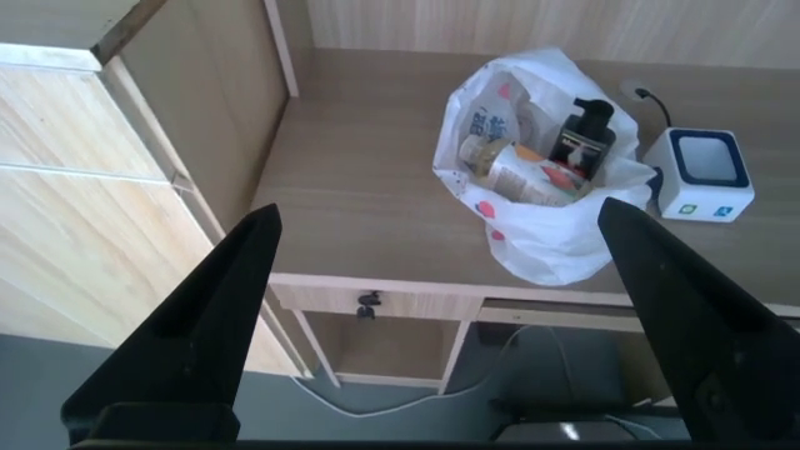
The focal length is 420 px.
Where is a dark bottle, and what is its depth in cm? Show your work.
Position in the image: (588, 138)
Endpoints: (571, 169), (603, 101)
Span in pixels = sqrt((603 - 571)^2 + (169 - 101)^2) = 75 px
Real span ≈ 8.9 cm
Distance from the camera = focal length * real span / span in pixels = 420 * 8.9 / 75 = 49.8 cm
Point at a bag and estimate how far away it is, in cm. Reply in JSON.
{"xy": [548, 248], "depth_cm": 45.0}
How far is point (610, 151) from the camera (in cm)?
52.6
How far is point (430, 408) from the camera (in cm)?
108.4
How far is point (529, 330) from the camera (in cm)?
121.2
